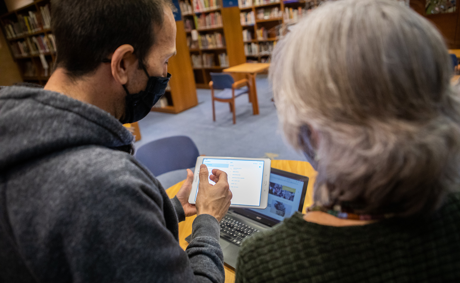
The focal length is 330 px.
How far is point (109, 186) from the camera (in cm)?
53.6
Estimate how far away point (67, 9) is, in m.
0.62
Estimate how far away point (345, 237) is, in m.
0.49
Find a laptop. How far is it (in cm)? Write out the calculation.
Location: (261, 218)
Opposite edges: (221, 246), (305, 176)
Size in the image = √((305 − 221)² + (246 − 176)²) = 109 px
True size ≈ 30.7 cm
Depth = focal length × true size / size in the image = 330 × 30.7 / 109 = 92.9 cm
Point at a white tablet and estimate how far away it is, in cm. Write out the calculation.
Location: (239, 179)
Opposite edges: (195, 169), (267, 186)
Size in the image = √((267 − 195)² + (186 − 169)²) = 74 px
True size ≈ 20.6 cm
Depth = focal length × true size / size in the image = 330 × 20.6 / 74 = 91.9 cm
